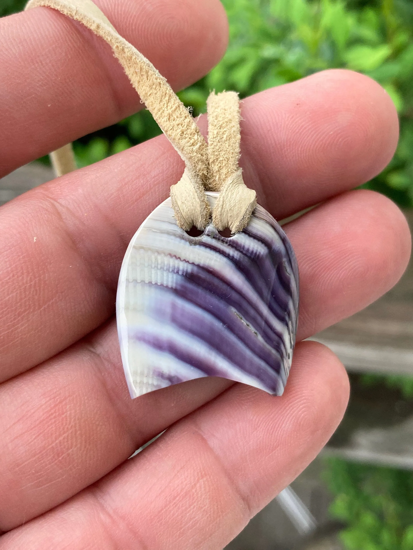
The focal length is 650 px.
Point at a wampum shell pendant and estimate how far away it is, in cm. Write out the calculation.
Pixel: (207, 305)
Endpoints: (116, 314), (298, 291)
Span in pixels = √((298 − 116)² + (314 − 291)²) = 183 px
Physical span ≈ 2.8 cm
Distance = focal length × physical span / span in pixels = 650 × 2.8 / 183 = 9.9 cm
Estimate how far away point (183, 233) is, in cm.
10.1
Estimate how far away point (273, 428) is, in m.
0.10
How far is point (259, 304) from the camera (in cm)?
10.0
